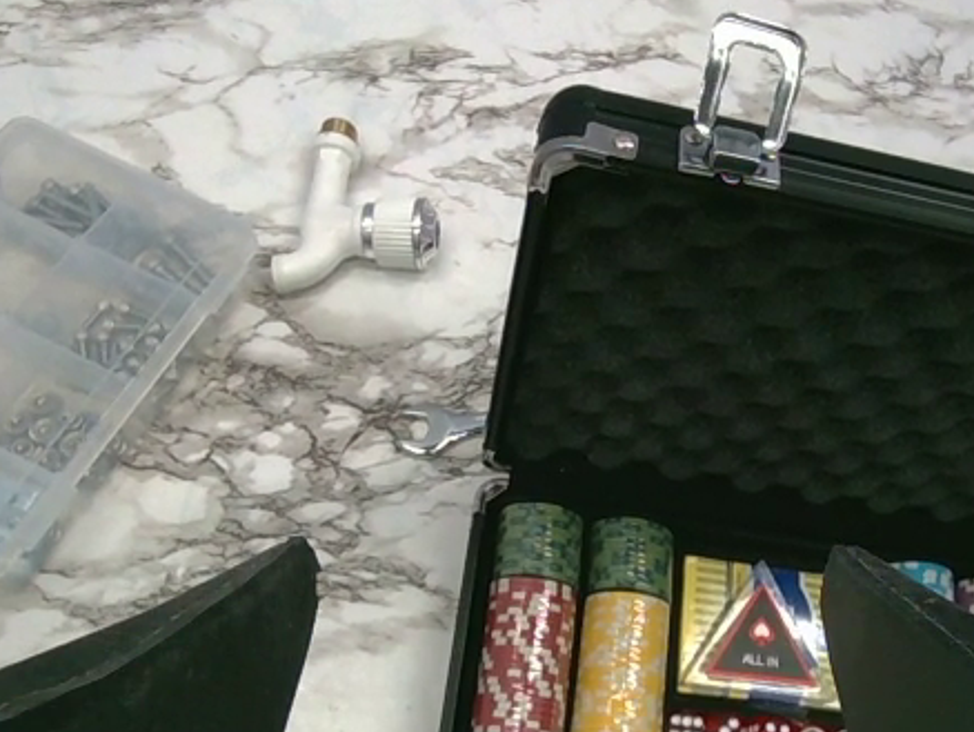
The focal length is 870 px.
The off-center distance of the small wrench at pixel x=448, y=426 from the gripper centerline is 7 cm left.
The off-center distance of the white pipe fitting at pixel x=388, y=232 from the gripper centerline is 11 cm left.
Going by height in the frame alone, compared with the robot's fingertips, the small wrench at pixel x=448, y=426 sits higher.
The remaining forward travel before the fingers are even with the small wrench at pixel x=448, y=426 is 22 cm.
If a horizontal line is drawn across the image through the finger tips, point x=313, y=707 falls below it.
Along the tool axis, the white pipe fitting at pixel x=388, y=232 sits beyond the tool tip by 30 cm.
